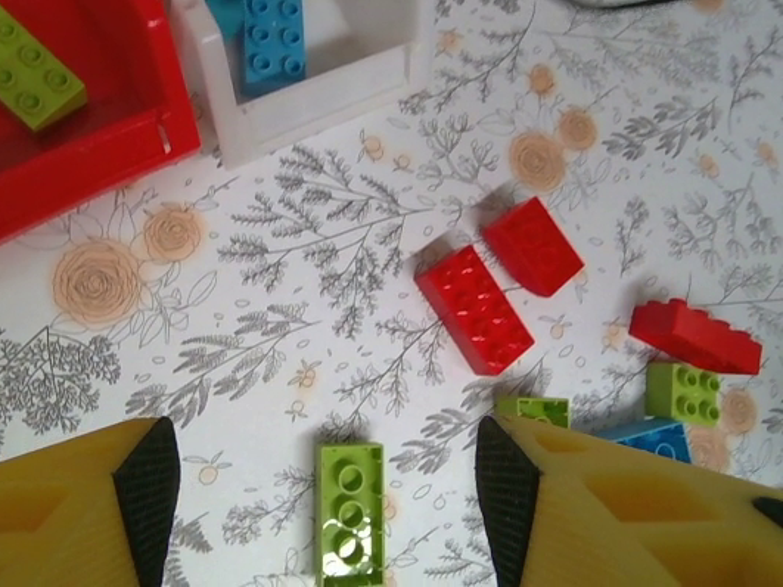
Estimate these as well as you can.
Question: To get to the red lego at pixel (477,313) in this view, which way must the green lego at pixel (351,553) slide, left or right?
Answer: Right

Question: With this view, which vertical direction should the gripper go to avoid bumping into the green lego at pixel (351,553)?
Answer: Up

